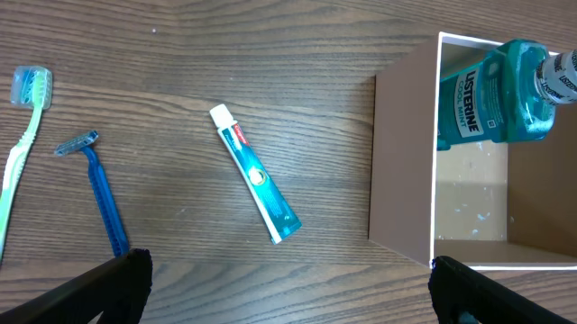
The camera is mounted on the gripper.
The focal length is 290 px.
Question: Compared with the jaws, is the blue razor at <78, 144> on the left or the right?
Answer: Easy: left.

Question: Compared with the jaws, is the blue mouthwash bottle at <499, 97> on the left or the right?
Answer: Easy: right.

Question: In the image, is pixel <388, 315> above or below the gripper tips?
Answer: In the image, pixel <388, 315> is below the gripper tips.

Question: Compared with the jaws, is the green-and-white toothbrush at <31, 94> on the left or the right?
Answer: Easy: left.

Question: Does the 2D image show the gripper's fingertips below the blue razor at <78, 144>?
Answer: Yes.

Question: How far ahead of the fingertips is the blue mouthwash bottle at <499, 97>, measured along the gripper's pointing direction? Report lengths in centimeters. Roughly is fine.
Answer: Still 14 cm.

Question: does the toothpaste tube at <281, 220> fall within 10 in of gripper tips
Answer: Yes

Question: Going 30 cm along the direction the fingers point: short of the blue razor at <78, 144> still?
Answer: No

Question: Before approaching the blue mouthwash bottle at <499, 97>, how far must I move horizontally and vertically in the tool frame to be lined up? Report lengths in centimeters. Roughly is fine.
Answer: You'd move 16 cm to the right and 2 cm up.

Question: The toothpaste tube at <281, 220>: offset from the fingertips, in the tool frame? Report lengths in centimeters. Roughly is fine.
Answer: The hand-frame displacement from the fingertips to the toothpaste tube at <281, 220> is 1 cm to the left, 11 cm down and 16 cm forward.

